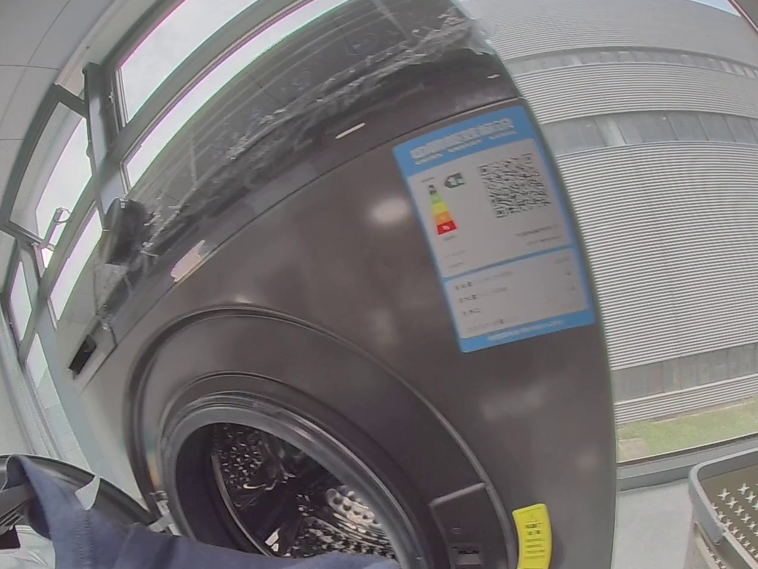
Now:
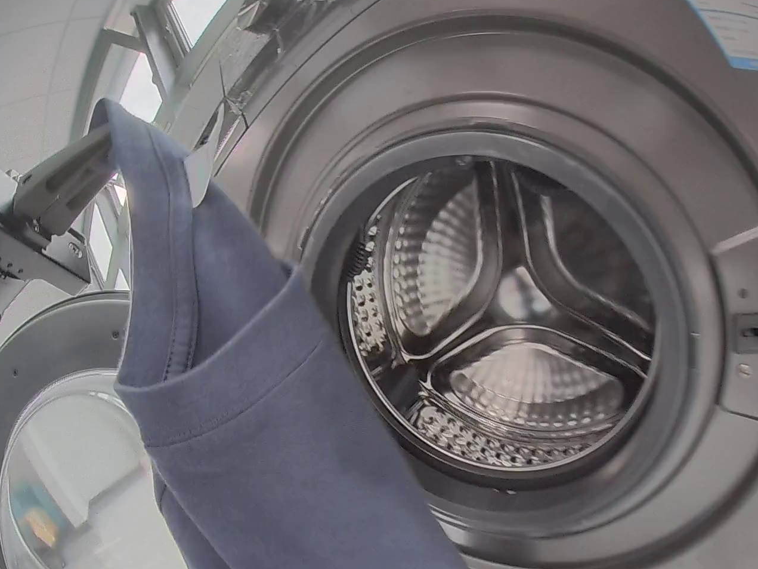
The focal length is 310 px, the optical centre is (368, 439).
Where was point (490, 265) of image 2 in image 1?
hidden
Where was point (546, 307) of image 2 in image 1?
hidden
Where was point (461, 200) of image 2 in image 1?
hidden
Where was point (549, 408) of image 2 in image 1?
hidden
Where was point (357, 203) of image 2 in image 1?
[198, 430]
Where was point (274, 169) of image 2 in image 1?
[140, 383]
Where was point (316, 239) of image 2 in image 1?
[174, 446]
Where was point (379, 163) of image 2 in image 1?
[204, 413]
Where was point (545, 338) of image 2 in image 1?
hidden
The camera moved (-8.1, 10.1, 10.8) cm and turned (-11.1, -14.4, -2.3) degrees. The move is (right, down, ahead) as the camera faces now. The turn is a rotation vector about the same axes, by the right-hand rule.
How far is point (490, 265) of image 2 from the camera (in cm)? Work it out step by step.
Same point in image 1: hidden, so can't triangulate
Depth ≈ 39.6 cm
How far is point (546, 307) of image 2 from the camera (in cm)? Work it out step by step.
Same point in image 1: hidden, so can't triangulate
Depth ≈ 38.6 cm
